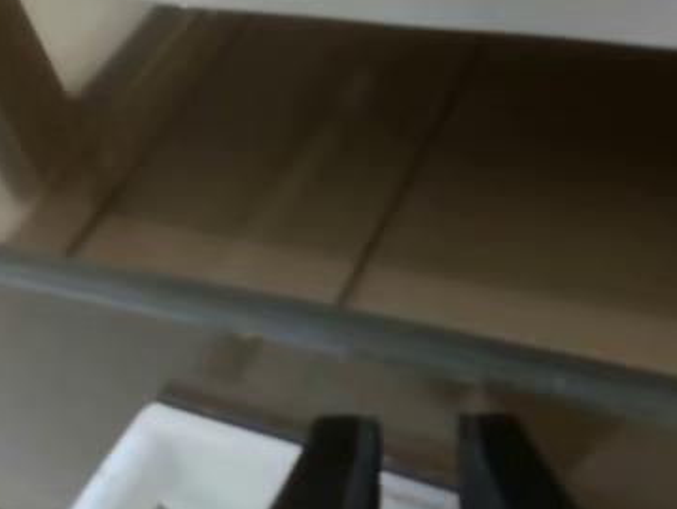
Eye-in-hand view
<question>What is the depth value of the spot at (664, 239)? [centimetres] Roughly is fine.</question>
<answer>About 24 centimeters from the camera.</answer>
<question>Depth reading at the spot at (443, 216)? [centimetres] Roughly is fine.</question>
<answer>I'd estimate 26 centimeters.</answer>
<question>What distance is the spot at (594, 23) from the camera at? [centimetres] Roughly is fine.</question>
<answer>It's about 13 centimeters away.</answer>
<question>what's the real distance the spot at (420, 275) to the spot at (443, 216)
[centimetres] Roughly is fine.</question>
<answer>Around 2 centimeters, point to point.</answer>
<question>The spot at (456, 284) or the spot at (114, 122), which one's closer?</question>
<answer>The spot at (456, 284) is in front.</answer>
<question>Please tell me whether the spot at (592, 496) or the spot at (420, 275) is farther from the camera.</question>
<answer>The spot at (420, 275) sits farther back.</answer>
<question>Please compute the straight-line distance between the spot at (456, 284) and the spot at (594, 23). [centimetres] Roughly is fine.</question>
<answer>Around 12 centimeters, point to point.</answer>
